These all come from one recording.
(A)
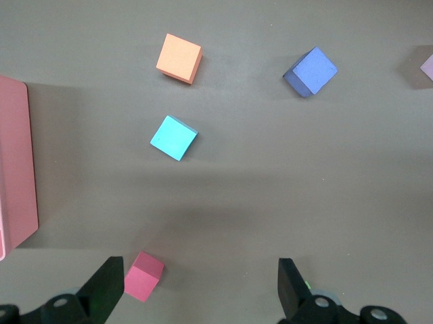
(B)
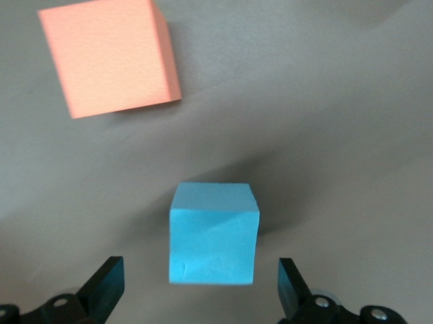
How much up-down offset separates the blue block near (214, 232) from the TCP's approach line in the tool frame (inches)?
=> 0.6in up
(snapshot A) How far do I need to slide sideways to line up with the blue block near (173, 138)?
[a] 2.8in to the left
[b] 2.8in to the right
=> [a]
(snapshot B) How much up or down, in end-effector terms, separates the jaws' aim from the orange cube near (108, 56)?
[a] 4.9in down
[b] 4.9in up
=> [b]
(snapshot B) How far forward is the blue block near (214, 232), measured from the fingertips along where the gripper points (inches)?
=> 0.6in
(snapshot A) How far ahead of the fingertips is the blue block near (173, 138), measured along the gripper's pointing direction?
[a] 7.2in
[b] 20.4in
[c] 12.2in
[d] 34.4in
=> [c]
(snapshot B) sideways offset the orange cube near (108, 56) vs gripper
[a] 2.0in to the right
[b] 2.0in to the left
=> [b]
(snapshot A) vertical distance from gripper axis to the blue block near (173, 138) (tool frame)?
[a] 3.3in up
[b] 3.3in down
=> [a]
